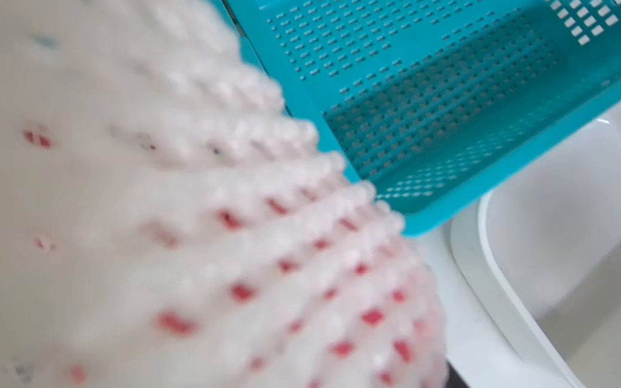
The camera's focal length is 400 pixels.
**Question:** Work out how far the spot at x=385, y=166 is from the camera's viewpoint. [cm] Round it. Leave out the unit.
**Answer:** 36

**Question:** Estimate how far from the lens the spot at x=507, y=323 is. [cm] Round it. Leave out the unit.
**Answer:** 32

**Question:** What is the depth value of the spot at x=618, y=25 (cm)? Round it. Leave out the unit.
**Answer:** 37

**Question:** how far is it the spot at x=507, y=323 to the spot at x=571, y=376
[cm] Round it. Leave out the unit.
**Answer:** 5

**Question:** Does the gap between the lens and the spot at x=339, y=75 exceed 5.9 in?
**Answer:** yes

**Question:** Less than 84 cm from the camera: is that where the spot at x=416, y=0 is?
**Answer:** yes

